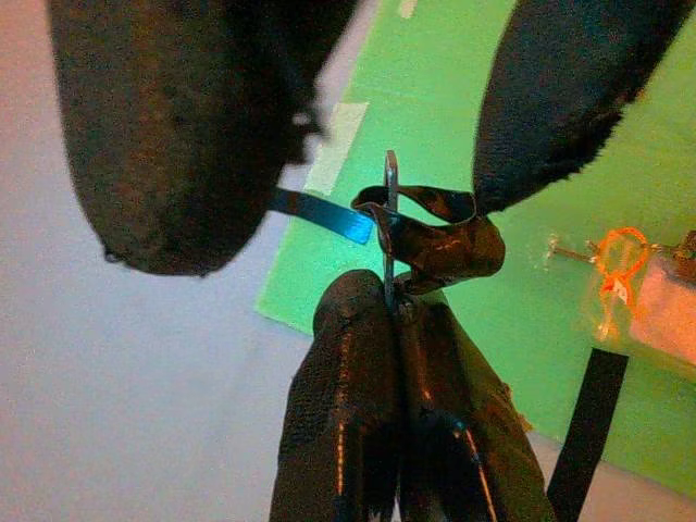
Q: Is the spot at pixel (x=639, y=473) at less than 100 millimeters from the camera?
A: No.
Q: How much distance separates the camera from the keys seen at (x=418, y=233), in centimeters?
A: 7.8 centimeters.
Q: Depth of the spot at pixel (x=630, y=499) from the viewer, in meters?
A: 0.236 meters.
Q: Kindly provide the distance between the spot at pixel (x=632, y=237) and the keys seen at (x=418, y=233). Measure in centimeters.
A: 22.7 centimeters.
